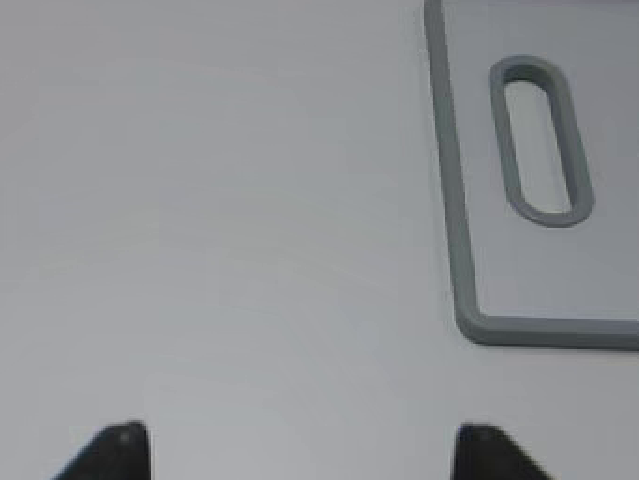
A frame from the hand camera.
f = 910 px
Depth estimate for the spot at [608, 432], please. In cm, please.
Around 36.9 cm
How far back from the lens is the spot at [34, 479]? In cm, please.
Around 34.4 cm
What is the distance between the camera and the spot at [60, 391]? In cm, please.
Around 36.6 cm
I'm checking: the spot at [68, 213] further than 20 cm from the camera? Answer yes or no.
Yes
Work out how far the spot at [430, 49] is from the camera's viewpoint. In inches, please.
Around 19.3 in
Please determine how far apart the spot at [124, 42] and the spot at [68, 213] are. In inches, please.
Around 4.6 in
